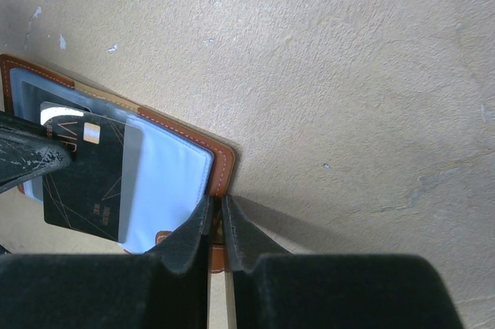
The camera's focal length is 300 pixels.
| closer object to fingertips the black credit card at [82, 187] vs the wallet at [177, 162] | The wallet. |
